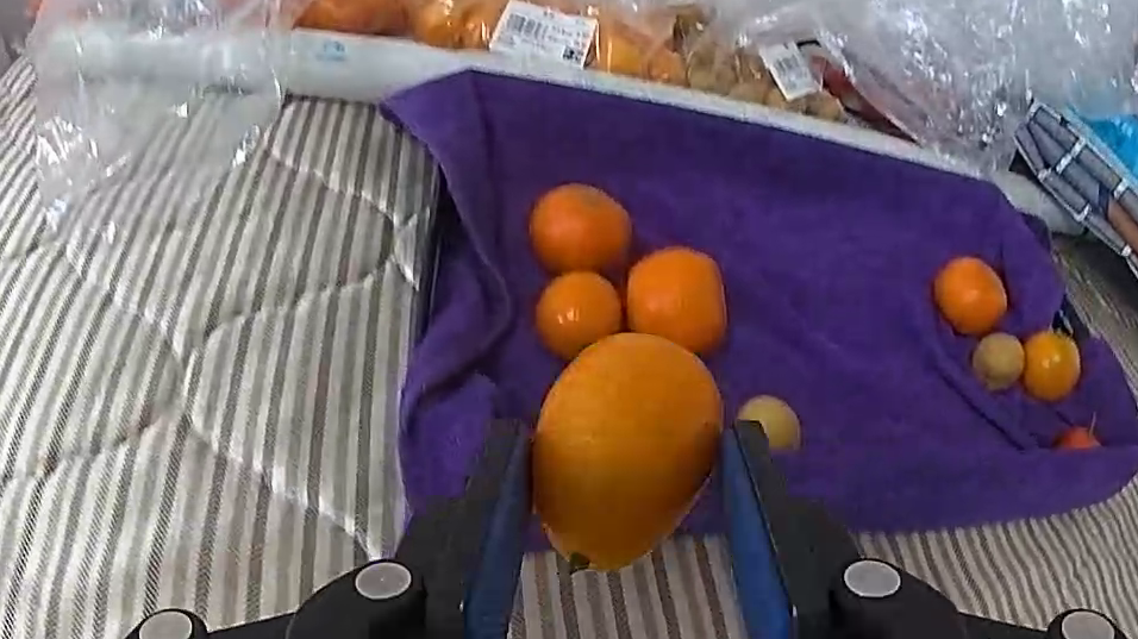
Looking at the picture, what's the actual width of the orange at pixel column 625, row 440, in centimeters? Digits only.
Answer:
2.9
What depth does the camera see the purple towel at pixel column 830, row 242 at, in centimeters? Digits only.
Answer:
36.3
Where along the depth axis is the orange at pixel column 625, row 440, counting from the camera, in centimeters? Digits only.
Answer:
11.0
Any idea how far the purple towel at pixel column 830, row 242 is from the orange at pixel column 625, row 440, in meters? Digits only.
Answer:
0.276
